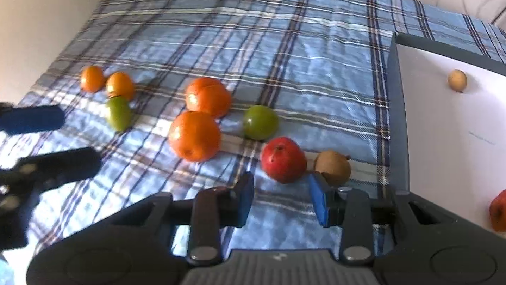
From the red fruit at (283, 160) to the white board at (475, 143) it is 7 inches.
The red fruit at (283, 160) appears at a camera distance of 7 inches.
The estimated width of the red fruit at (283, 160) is 1 inch.
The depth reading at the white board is 8 inches.
